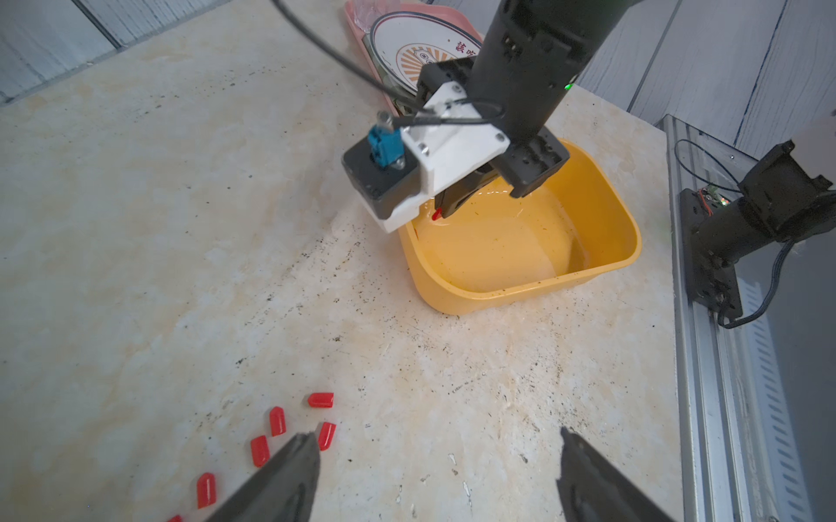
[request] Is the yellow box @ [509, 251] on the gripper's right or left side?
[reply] Right, judging by the image.
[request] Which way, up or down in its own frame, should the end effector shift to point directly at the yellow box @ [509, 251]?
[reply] It's down in the gripper's frame.
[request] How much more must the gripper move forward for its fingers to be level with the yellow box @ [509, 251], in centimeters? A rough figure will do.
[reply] That'd be 24 centimeters.
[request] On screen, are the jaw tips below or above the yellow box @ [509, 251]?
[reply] The jaw tips appear below the yellow box @ [509, 251] in the 2D image.
